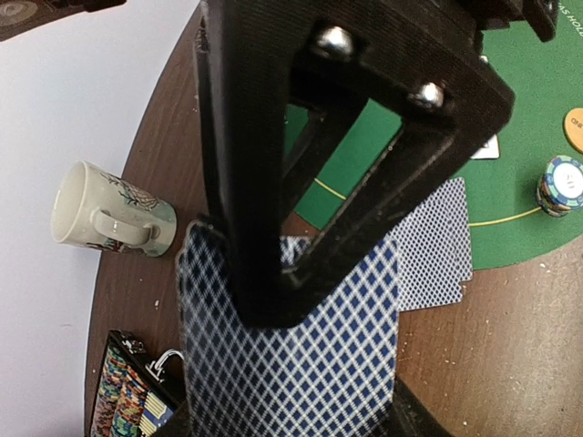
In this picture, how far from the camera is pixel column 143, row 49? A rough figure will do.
About 0.45 metres.
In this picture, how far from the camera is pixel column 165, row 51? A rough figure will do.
About 0.49 metres.
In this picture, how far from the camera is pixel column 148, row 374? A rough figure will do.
About 0.29 metres.
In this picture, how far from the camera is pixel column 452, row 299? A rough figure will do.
About 0.22 metres.
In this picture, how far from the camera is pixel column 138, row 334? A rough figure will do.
About 0.36 metres.
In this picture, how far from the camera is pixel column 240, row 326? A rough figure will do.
About 0.07 metres.
